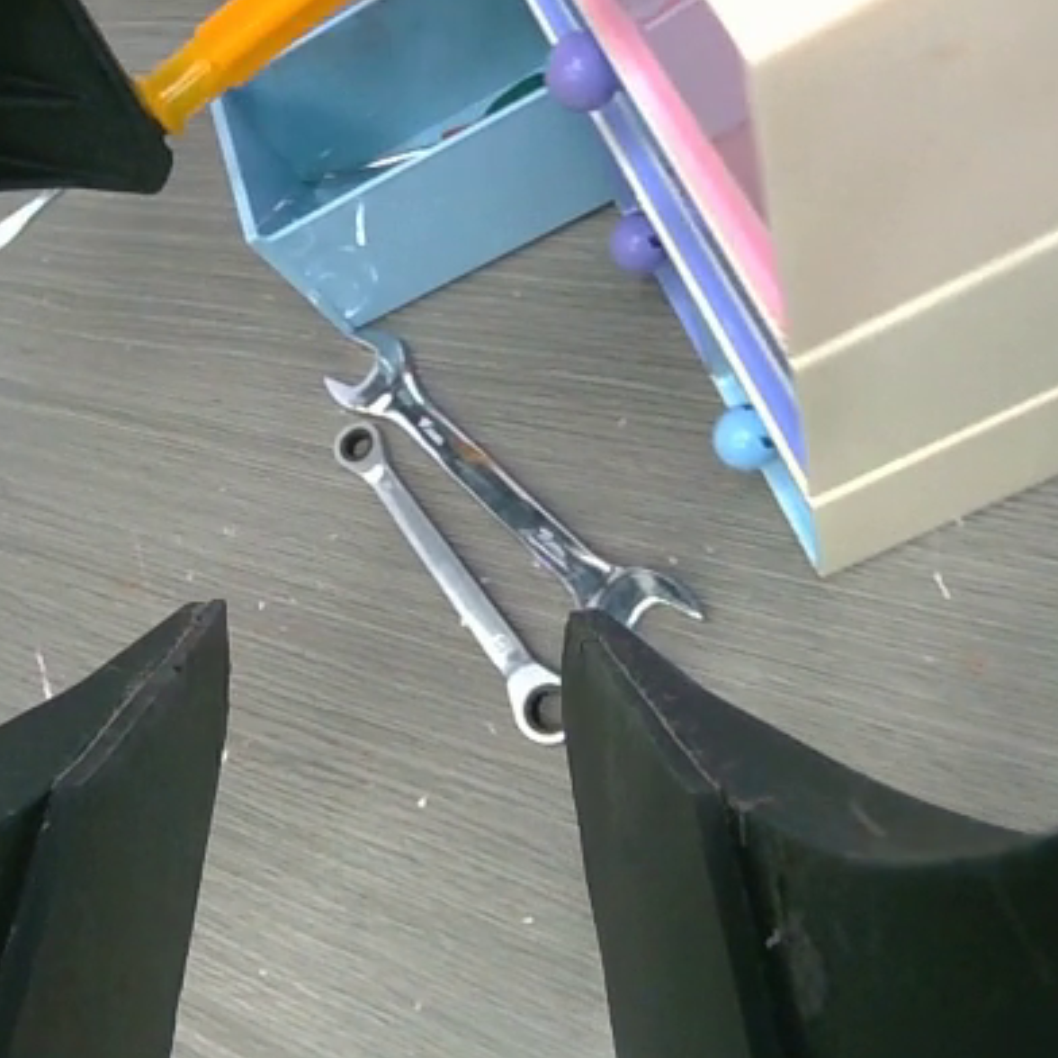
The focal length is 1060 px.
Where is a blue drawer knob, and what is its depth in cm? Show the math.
Pixel: (578, 74)
Edge pixels: (559, 43), (598, 108)
Span in the image = √((598 − 559)² + (108 − 43)²) = 76 px
Actual span ≈ 1.8 cm
Depth = focal length × actual span / span in the image = 1060 × 1.8 / 76 = 25.1 cm
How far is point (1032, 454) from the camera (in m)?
0.27
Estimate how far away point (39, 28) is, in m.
0.24
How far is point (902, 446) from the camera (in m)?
0.23
